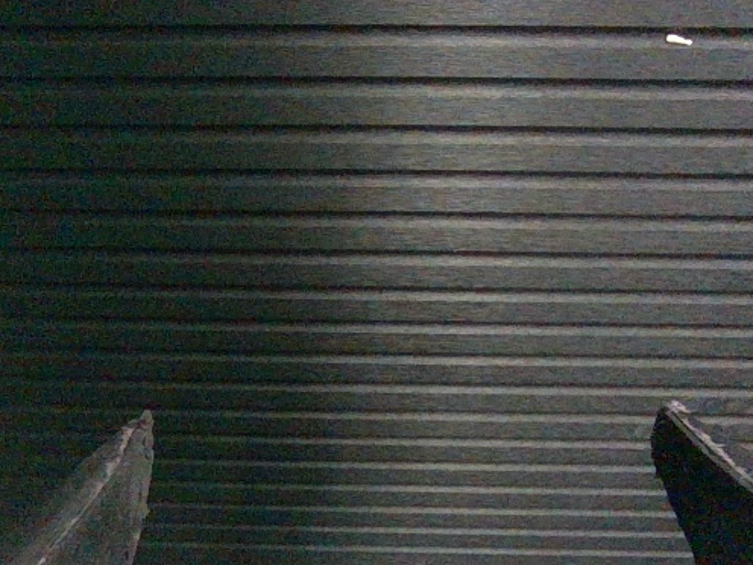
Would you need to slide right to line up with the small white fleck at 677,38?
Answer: yes
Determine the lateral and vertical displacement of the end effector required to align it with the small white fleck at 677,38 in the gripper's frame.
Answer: 5.6 in right, 1.3 in up
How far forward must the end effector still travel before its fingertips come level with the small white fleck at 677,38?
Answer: ~8.8 in
